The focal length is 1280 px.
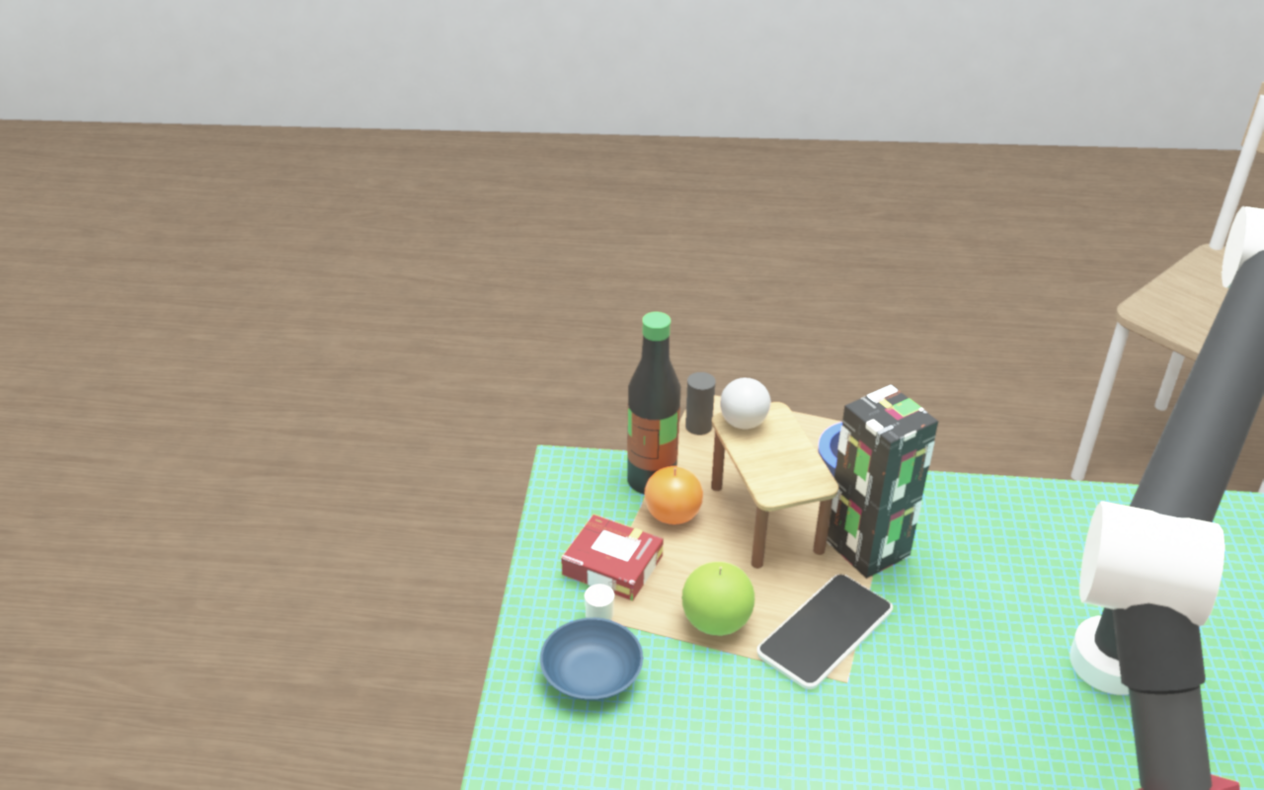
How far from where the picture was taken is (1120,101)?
4117mm

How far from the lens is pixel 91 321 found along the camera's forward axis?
336.9 centimetres

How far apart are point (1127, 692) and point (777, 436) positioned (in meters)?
0.444

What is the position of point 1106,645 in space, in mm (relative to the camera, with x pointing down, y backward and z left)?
(249, -1272, -472)

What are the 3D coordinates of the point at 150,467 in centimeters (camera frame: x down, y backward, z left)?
(16.6, -292.1, 110.1)

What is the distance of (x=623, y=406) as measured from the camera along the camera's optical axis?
3116mm

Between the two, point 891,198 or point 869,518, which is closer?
point 869,518

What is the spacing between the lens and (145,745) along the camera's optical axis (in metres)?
2.328

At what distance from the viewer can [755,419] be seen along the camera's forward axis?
1412mm

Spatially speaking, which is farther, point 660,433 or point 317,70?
point 317,70

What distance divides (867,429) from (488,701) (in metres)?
0.470

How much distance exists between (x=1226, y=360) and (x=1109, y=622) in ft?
1.603

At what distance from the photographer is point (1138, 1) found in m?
3.913

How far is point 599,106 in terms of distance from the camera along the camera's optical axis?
418.2 centimetres

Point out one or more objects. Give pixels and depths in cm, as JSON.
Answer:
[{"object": "bottle", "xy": [653, 406], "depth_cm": 141.8}, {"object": "bowl", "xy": [592, 659], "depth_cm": 130.6}]

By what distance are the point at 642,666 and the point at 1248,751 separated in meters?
0.590

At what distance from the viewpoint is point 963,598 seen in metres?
1.382

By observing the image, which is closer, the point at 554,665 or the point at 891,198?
the point at 554,665
